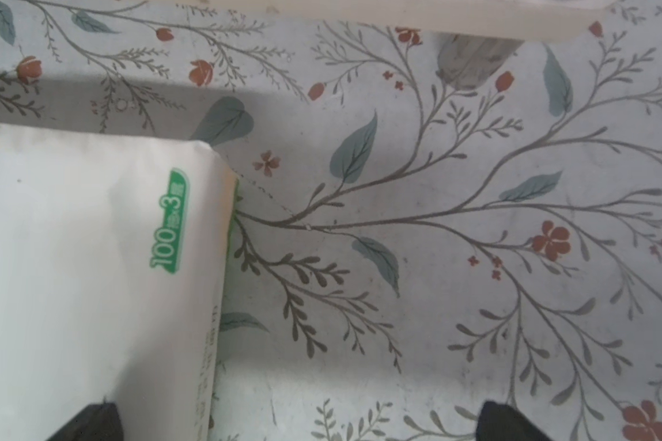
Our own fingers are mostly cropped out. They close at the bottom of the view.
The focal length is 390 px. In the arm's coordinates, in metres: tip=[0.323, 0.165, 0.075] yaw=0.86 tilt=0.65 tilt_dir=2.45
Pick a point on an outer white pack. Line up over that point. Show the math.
Outer white pack: at (55, 293)
Where the gripper would land: (302, 373)
Gap right in the picture ≈ -0.067 m
Gap up in the picture ≈ 0.030 m
Picture right, in the arm's axes = (cos(yaw), sin(yaw)) = (cos(0.86), sin(0.86)) = (0.652, 0.758)
Picture up, in the arm's axes = (-sin(yaw), cos(yaw)) = (-0.758, 0.652)
Move = gap right * picture right + gap up * picture up = -0.067 * (0.652, 0.758) + 0.030 * (-0.758, 0.652) = (-0.066, -0.031) m
Goal = tip + move = (0.323, 0.165) + (-0.066, -0.031) = (0.257, 0.134) m
Distance to move = sqrt((-0.066)^2 + (-0.031)^2) = 0.073 m
Already lined up (within 0.02 m)? 0.073 >= 0.02, so no
